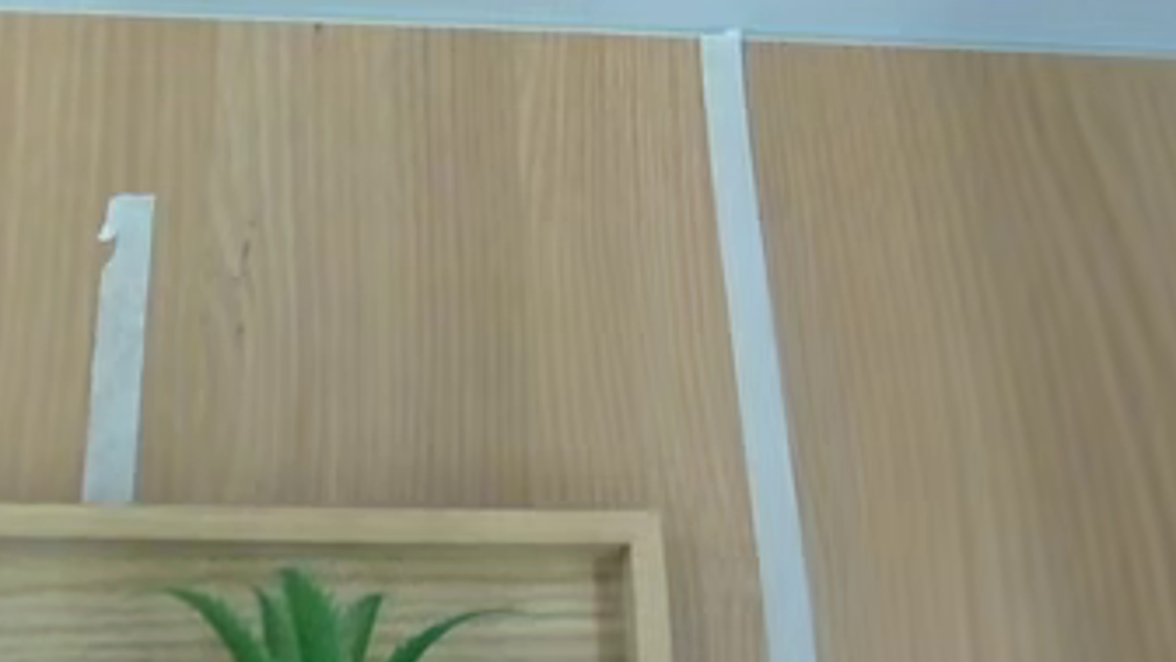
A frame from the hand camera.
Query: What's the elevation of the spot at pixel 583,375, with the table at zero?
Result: Measured up from the table, the spot at pixel 583,375 is at 0.0 centimeters.
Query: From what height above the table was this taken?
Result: The lens's height over the table is 32.2 centimeters.
